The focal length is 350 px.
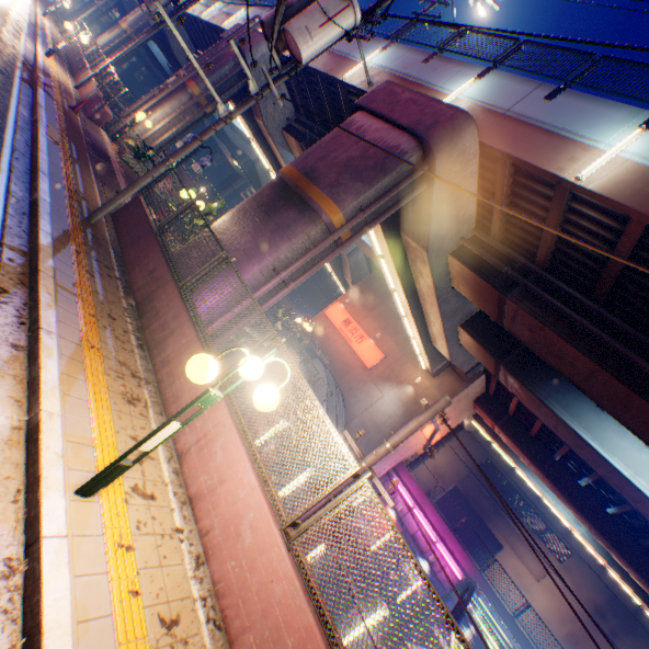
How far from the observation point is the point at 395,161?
362 inches

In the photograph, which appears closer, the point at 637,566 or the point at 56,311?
the point at 56,311

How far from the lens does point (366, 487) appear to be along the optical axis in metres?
4.12

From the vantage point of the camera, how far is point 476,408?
2570cm

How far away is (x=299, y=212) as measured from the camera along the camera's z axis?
9623mm

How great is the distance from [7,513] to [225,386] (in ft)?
9.16

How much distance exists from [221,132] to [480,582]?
47.4 meters

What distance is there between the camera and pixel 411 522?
78.1 ft

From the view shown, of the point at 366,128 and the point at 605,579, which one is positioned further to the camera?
the point at 605,579

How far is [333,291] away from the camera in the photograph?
62165mm

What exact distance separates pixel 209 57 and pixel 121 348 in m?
19.3

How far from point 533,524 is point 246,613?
149ft

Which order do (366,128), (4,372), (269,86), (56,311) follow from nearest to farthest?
1. (4,372)
2. (56,311)
3. (269,86)
4. (366,128)

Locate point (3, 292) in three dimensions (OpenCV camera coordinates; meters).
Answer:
(-4.34, -0.45, 4.88)

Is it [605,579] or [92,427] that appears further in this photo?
[605,579]

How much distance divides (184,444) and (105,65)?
22359 millimetres

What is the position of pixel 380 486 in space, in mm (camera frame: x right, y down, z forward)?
(1009, 2838, 6244)

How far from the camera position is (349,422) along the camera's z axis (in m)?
24.3

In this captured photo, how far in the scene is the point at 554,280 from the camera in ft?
32.5

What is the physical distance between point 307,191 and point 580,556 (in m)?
45.0

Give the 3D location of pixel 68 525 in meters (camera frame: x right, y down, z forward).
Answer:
(-2.34, 1.84, 3.35)

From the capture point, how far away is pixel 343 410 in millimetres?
24344

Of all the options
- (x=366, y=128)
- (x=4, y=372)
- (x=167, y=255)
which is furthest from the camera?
(x=366, y=128)
